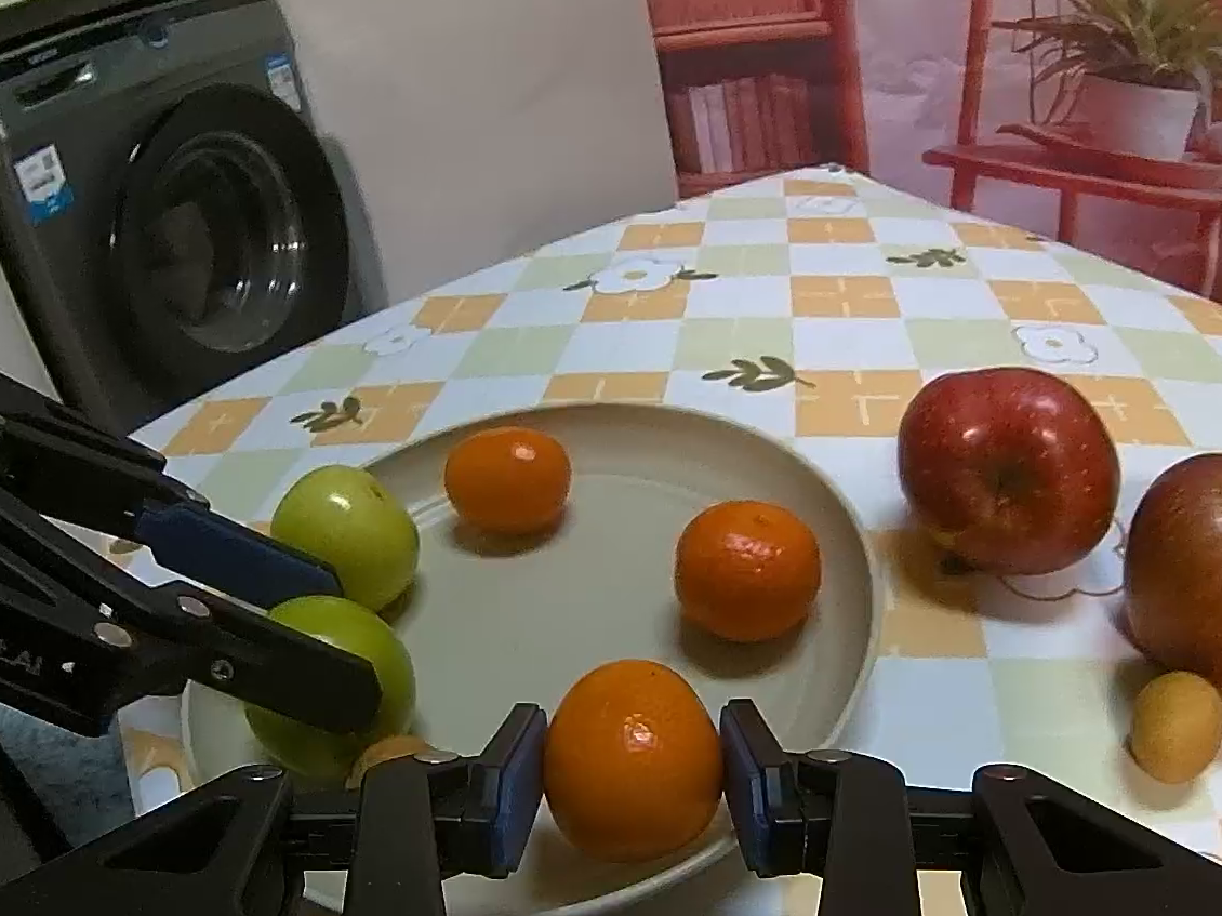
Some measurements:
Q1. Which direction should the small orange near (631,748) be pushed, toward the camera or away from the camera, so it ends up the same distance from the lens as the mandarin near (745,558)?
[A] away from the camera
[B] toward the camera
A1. A

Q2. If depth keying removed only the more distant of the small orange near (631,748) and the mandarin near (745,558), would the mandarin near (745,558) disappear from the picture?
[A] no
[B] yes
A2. B

